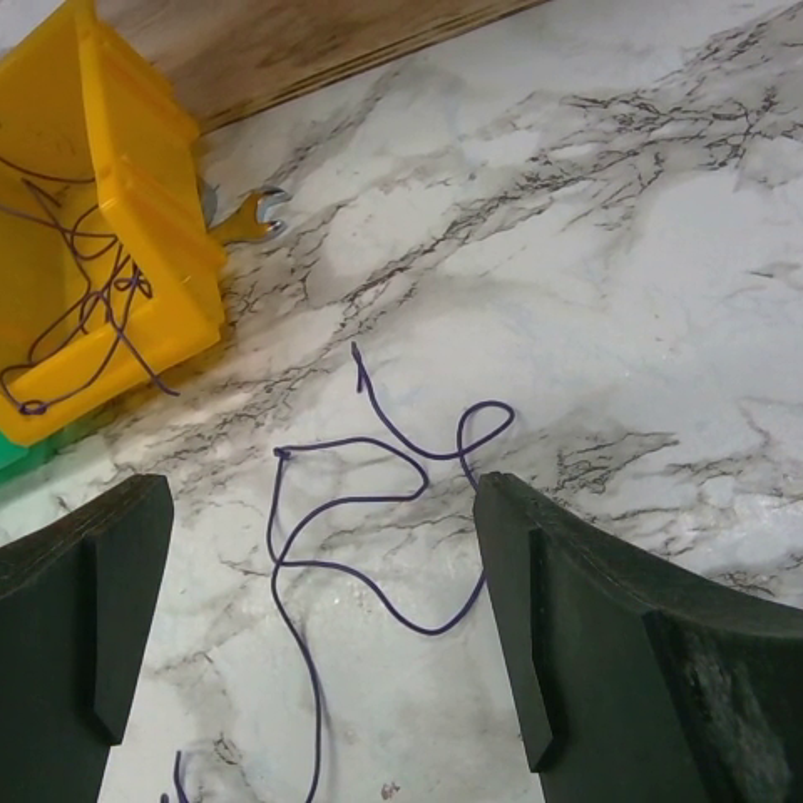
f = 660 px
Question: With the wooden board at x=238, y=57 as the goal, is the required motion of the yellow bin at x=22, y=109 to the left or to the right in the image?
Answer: right

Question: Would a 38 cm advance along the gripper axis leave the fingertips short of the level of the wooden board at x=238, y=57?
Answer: no

